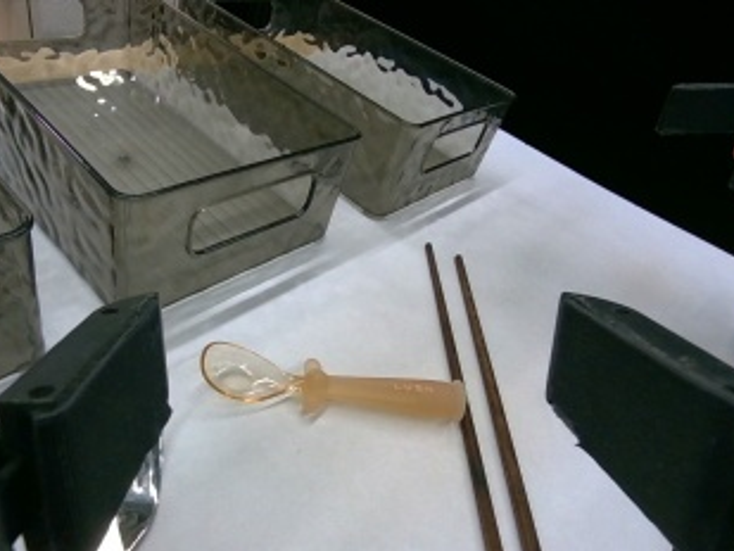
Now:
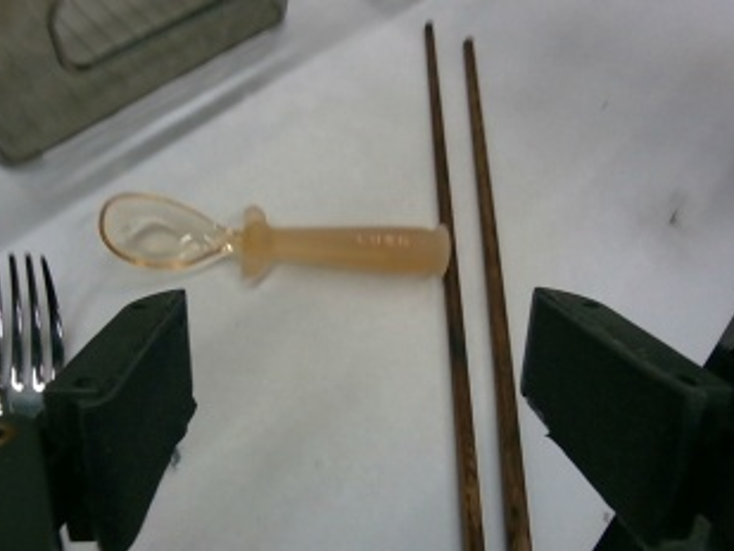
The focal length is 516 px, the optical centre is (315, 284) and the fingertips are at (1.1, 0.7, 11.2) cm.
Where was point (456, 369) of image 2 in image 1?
[480, 496]
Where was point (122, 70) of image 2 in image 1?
[221, 257]
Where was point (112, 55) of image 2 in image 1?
[218, 247]
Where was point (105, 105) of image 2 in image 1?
[200, 283]
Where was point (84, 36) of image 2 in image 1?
[205, 232]
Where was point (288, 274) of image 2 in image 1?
[338, 413]
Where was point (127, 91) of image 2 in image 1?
[216, 274]
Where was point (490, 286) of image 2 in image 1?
[499, 432]
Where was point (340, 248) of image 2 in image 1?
[380, 393]
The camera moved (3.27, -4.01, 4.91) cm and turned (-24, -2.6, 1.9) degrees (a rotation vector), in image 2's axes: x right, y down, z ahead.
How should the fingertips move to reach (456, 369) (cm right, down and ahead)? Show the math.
Same point in image 1: (480, 496)
Lens distortion: small
Without the rotation = (480, 496) rotated by (24, 2.6, -1.9) degrees = (496, 265)
Parallax in y = 265 - 369 = -104 px
Pixels from centre = 265 - 284 = -19 px
Depth = (focal length · move down - pixels from centre · move ahead) / parallax = (516 · (-4.01) - (-19) · 4.91) / (-104) = (-2069.16 - (-93.29)) / (-104) = -1975.87 / (-104) = 19.0 cm
Right of the camera = (x - centre x) · depth / focal length = (456 - 315) · 19.0 / 516 = 5.2 cm
Down from the camera = (y - centre y) · depth / focal length = (369 - 284) · 19.0 / 516 = 3.1 cm
From the fingertips = (right, down, depth) - fingertips = (5.2, 3.1, 19.0) - (1.1, 0.7, 11.2) = (4.1, 2.4, 7.8) cm
Would the fingertips close on that exact spot? no
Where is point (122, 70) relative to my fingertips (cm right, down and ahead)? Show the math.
Same point in image 1: (221, 257)
Lens distortion: small
Without the rotation = (221, 257) rotated by (24, 2.6, -1.9) degrees = (231, 26)
Parallax in x = 231 - 122 = 109 px
Pixels from centre = 231 - 315 = -84 px
Depth = (focal length · move right - pixels from centre · move ahead) / parallax = (516 · 3.27 - (-84) · 4.91) / 109 = (1687.32 - (-412.44)) / 109 = 2099.76 / 109 = 19.3 cm
Right of the camera = (x - centre x) · depth / focal length = (122 - 315) · 19.3 / 516 = -7.2 cm
Down from the camera = (y - centre y) · depth / focal length = (70 - 284) · 19.3 / 516 = -8.0 cm
From the fingertips = (right, down, depth) - fingertips = (-7.2, -8.0, 19.3) - (1.1, 0.7, 11.2) = (-8.3, -8.7, 8.1) cm
Would the fingertips close on that exact spot? no
